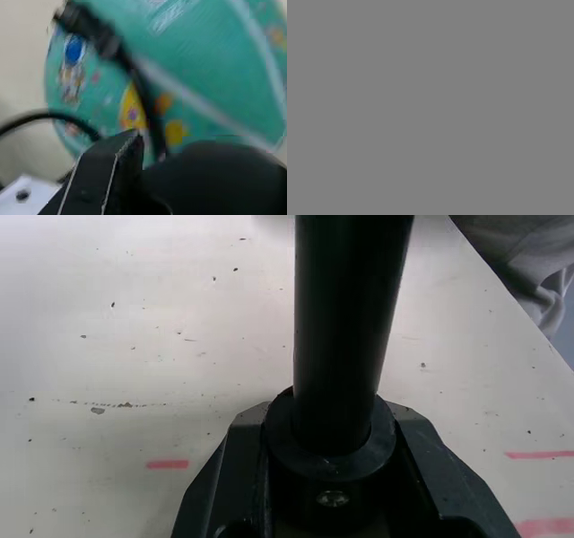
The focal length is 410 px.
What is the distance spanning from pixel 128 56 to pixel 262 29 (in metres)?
0.08

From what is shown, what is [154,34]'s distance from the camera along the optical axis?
0.710 feet

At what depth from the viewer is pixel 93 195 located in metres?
0.07

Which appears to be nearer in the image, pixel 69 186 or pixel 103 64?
pixel 69 186

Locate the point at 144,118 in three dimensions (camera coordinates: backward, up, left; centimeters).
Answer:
(-21.5, -0.6, 0.0)

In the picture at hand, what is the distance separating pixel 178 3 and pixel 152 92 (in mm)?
51

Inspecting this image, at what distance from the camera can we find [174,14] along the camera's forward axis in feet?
0.72

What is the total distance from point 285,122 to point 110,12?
0.12 metres

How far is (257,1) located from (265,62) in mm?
39

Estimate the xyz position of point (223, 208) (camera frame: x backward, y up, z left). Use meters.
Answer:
(-0.076, -0.019, -0.015)

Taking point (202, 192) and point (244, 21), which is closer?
point (202, 192)

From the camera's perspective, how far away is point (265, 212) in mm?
77

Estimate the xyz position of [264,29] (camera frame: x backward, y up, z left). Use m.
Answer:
(-0.229, 0.044, -0.069)

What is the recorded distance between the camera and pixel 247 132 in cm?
22.8

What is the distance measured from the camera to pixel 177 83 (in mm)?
213

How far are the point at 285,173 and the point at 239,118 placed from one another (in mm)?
140

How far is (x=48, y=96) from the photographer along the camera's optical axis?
25.8cm

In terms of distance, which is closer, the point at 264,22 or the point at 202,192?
the point at 202,192

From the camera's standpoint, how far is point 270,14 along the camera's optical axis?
239 mm

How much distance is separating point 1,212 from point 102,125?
0.07 m

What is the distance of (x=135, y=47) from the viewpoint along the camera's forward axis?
0.21 metres
